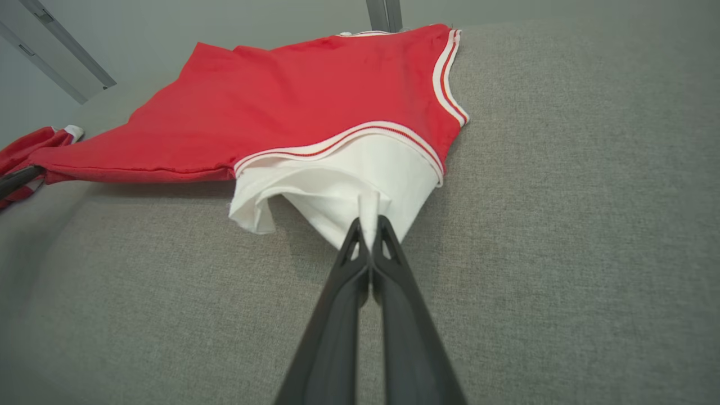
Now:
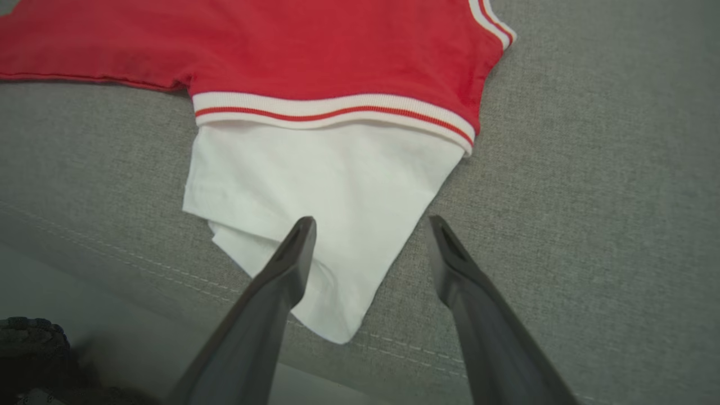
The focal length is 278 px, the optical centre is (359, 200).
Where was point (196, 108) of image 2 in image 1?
moved
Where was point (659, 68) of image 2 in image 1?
[619, 208]
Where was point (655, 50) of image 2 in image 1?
[614, 183]
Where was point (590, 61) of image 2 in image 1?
[541, 213]
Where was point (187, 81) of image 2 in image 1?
moved
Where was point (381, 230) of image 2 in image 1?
out of view
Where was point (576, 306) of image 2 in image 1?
out of view
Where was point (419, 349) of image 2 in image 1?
out of view
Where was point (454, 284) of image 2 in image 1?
on the gripper
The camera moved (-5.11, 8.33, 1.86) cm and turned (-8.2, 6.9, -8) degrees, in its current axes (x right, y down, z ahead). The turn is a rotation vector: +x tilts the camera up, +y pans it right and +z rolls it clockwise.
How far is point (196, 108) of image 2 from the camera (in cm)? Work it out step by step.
Match in image 1: it moved, so can't triangulate
Depth by eye ~ 15.4 cm
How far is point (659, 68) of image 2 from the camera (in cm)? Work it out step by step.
Match in image 1: (619, 208)
Lens distortion: too large to triangulate
Depth by eye ~ 16.4 cm
